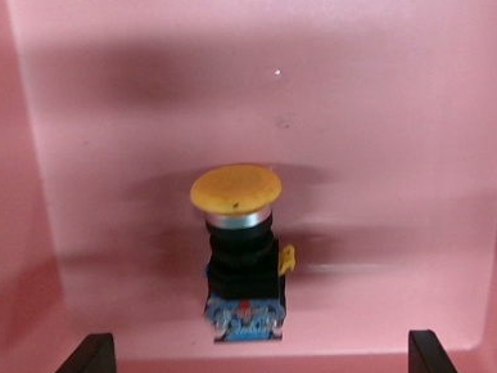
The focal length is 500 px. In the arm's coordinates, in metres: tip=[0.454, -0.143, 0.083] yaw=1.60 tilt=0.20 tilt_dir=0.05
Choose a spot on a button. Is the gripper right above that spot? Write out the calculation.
Button: pixel (240, 257)
Spot straight below the gripper: (269, 251)
Offset right in the picture: about -0.012 m
Offset up in the picture: about 0.001 m
Picture right, in the arm's axes = (cos(yaw), sin(yaw)) = (cos(1.60), sin(1.60)) = (-0.029, 1.000)
Picture up, in the arm's axes = (-sin(yaw), cos(yaw)) = (-1.000, -0.029)
Move = offset right * picture right + offset up * picture up = -0.012 * (-0.029, 1.000) + 0.001 * (-1.000, -0.029) = (-0.001, -0.012) m
New position = tip + move = (0.454, -0.143) + (-0.001, -0.012) = (0.453, -0.155) m
Distance to move = sqrt((-0.001)^2 + (-0.012)^2) = 0.012 m
Lined up (within 0.02 m)? 0.012 < 0.02, so yes
